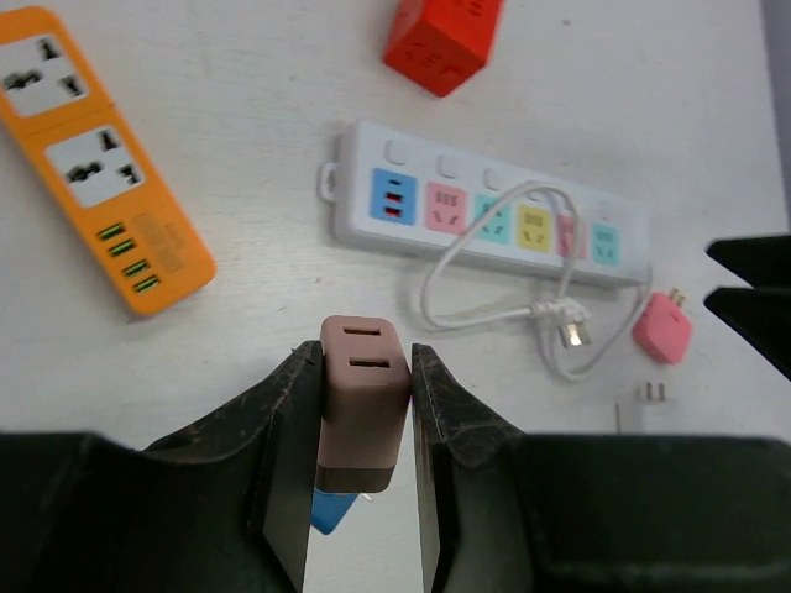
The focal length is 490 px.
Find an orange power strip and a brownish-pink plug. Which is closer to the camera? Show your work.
Orange power strip: pixel (105, 185), depth ≈ 24.5 cm
Brownish-pink plug: pixel (362, 402), depth ≈ 11.2 cm
Comparison: 11.2 < 24.5
Closer: brownish-pink plug
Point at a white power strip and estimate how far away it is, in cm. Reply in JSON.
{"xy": [488, 210], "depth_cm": 35.4}
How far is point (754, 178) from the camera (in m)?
0.609
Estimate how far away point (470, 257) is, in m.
0.363
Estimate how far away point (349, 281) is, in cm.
33.8
